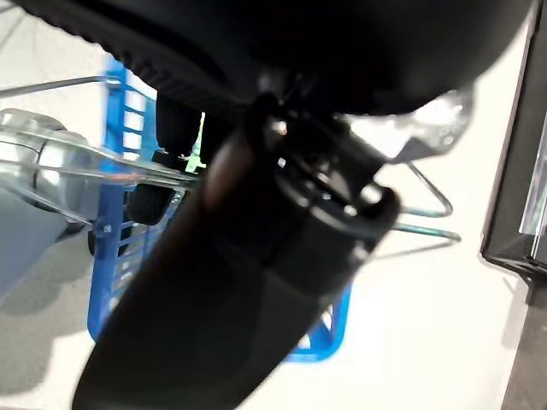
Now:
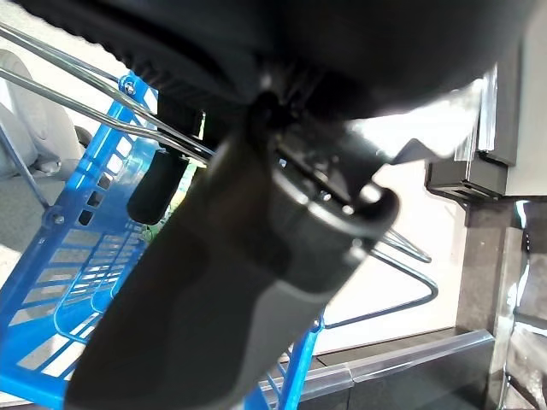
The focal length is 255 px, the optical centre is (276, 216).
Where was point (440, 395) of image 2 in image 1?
out of view
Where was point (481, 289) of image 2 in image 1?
[536, 382]
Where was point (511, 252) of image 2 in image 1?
out of view
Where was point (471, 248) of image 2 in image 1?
[530, 331]
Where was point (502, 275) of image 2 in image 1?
out of view
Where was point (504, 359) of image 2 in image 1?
out of view
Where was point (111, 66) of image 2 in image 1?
hidden
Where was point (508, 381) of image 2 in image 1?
out of view
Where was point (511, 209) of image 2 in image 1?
out of view
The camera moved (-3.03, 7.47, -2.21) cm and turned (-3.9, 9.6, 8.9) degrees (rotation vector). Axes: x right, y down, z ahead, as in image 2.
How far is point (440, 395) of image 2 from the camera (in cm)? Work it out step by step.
Same point in image 1: out of view, so can't triangulate
Depth ≈ 77.0 cm
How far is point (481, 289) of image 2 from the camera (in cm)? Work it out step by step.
Same point in image 1: (536, 382)
Lens distortion: too large to triangulate
Depth ≈ 101.3 cm
